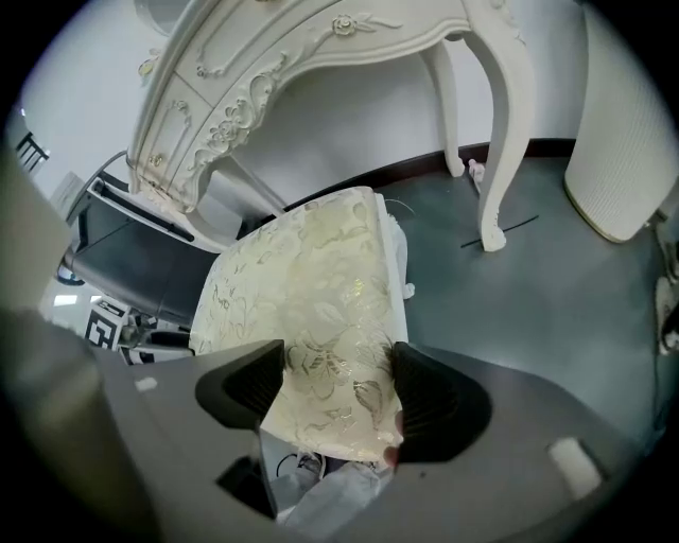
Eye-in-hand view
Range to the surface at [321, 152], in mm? 623 mm
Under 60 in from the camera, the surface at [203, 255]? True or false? True
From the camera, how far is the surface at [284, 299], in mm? 109 mm
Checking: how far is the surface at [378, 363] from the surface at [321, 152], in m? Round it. 0.79 m
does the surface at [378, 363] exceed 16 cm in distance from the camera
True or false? False
